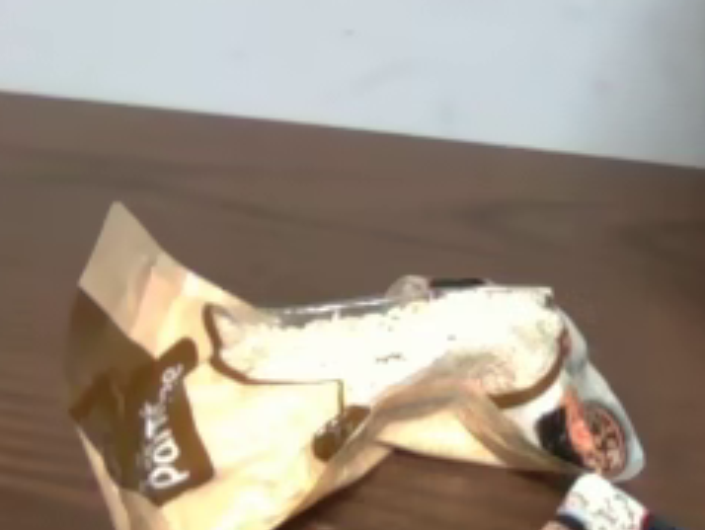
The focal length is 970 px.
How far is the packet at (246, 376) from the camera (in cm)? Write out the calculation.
True size ~ 16.6 cm
Edges: (77, 423), (548, 293)
Apparent size = sqrt((548 - 77)**2 + (423 - 293)**2) = 489 px
Distance = focal length * true size / apparent size = 970 * 16.6 / 489 = 32.9 cm
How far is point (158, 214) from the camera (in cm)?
50.6
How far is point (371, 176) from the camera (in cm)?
55.9
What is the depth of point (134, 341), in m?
0.35
